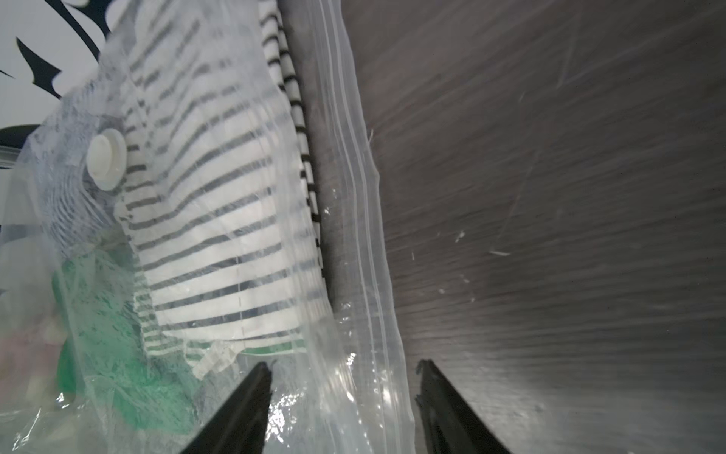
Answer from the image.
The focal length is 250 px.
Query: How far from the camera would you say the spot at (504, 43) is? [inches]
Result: 4.4
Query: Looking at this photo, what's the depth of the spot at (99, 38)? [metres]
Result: 0.398
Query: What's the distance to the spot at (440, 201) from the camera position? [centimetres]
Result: 12.8
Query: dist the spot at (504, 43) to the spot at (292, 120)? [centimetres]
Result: 11.1
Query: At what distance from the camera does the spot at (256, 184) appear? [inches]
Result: 6.3
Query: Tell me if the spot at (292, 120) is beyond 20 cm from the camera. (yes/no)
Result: no
